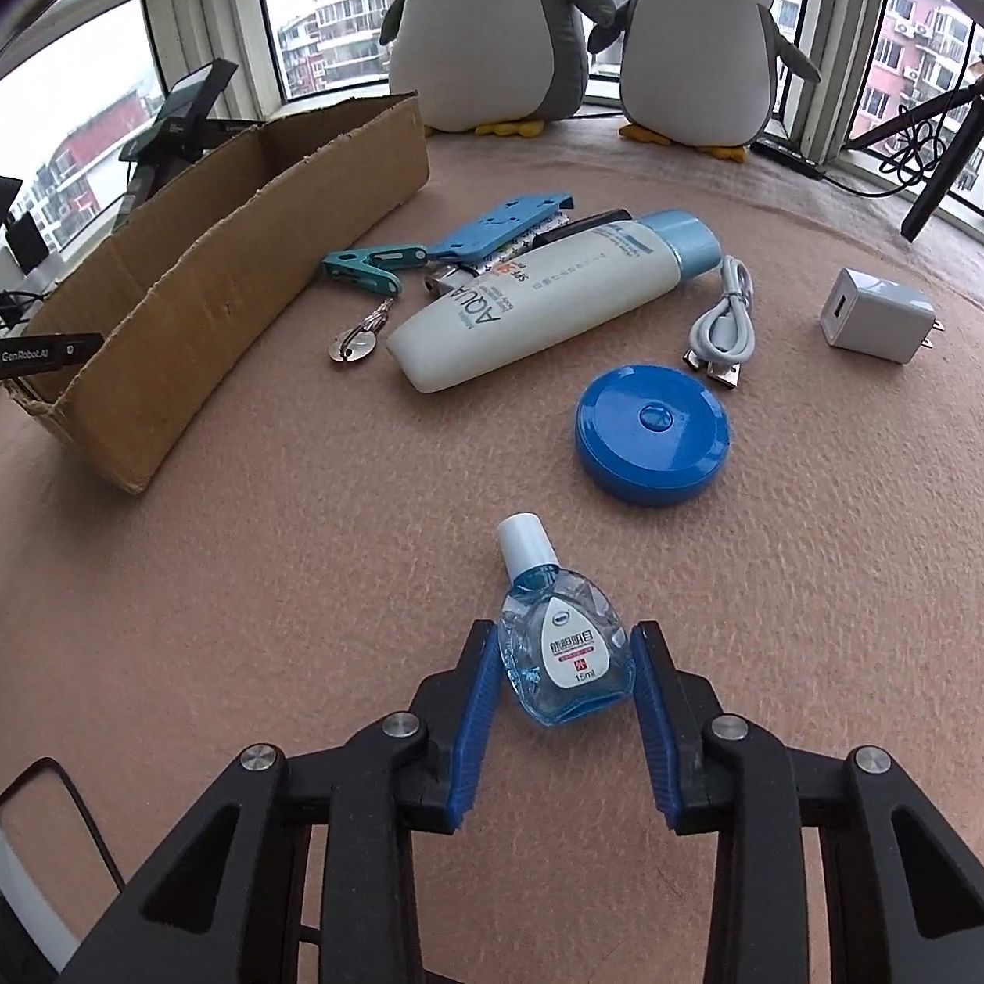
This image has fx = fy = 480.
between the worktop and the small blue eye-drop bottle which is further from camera worktop
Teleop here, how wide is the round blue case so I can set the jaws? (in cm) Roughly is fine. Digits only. 5
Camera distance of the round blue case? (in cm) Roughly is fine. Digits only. 14
